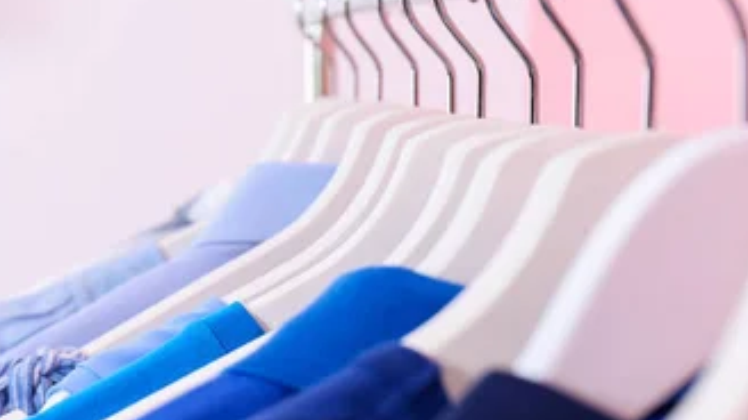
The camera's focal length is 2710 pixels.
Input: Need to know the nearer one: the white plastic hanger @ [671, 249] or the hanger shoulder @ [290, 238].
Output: the white plastic hanger
